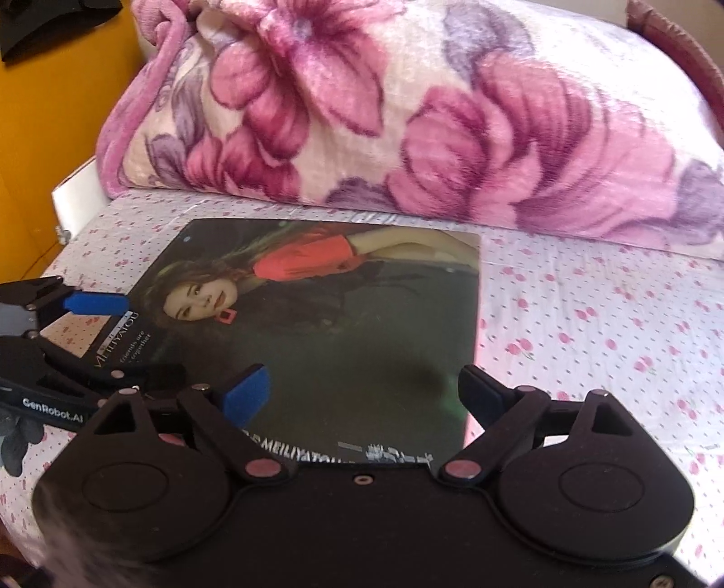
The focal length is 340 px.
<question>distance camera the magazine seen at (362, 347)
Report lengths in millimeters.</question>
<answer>186</answer>
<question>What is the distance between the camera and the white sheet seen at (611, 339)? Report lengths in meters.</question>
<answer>0.282</answer>
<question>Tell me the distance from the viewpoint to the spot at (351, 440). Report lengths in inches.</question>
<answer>5.8</answer>
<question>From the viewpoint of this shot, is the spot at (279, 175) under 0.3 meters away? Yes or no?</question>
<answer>No.</answer>
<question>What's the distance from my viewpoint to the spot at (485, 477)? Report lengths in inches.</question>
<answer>2.1</answer>
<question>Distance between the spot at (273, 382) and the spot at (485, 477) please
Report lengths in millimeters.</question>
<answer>141</answer>
